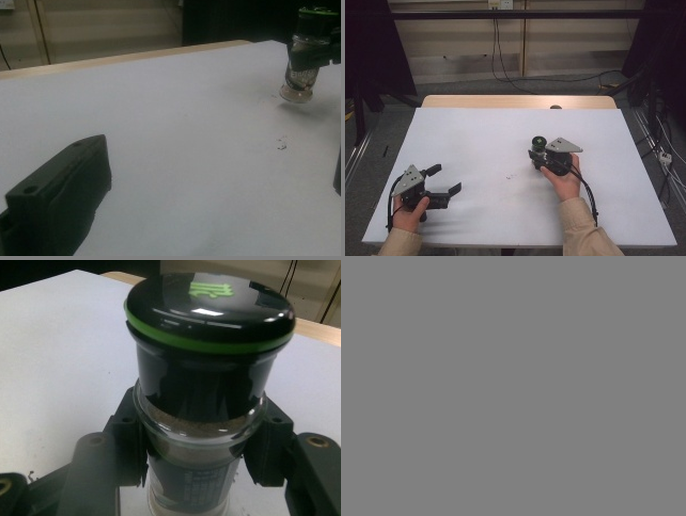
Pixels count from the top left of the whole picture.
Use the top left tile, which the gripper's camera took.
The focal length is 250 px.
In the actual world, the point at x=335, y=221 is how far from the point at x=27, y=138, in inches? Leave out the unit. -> 10.8
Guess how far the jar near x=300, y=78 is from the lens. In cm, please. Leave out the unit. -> 28.0
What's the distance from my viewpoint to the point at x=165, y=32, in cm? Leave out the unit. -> 178.0
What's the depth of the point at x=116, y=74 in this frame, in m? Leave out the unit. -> 0.393
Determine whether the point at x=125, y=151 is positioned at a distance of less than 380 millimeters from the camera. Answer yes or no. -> yes
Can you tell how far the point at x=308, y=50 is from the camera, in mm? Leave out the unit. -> 257
